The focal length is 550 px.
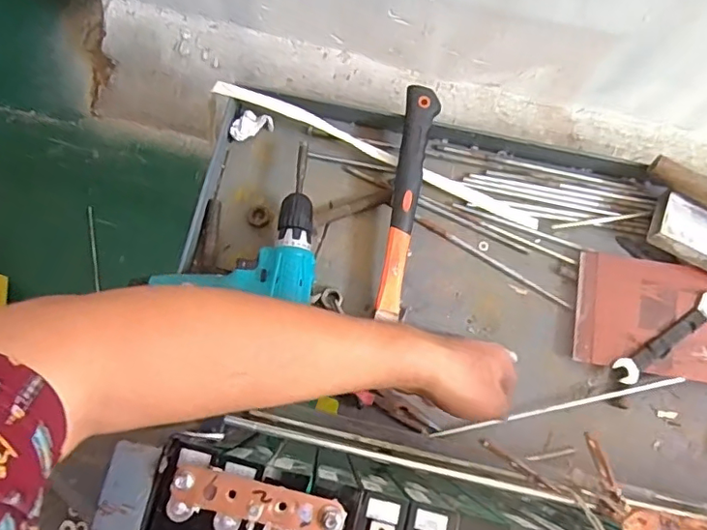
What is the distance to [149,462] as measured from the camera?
0.343 metres

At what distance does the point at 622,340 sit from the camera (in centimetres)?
65.9

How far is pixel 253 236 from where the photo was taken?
2.298 feet

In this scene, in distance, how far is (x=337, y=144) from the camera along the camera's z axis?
0.715m

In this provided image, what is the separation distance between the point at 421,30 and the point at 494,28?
148mm

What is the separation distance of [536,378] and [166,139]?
44.92 inches

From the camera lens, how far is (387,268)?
64.9cm

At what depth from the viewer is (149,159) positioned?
4.690 ft

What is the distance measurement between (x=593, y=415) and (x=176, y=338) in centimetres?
56.4

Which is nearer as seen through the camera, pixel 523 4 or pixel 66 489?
pixel 66 489

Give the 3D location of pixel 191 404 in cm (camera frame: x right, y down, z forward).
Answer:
(-8.9, 7.7, 29.6)

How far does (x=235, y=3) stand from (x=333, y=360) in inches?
45.67

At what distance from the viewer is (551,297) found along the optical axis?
68.6cm

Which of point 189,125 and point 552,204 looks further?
point 189,125

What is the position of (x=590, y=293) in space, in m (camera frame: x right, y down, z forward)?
(0.284, 0.034, 0.679)

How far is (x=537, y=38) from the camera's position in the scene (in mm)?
1127

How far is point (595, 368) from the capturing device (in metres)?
0.665

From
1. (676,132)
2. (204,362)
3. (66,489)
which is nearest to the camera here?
(204,362)

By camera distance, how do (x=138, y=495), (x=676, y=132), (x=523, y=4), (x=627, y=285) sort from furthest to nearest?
(x=676, y=132), (x=523, y=4), (x=627, y=285), (x=138, y=495)

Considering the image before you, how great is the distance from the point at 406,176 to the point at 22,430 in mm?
532

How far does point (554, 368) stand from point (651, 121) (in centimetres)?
88.2

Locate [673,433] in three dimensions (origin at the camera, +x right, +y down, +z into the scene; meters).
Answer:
(0.371, 0.196, 0.661)

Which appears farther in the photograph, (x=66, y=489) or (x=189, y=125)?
(x=189, y=125)
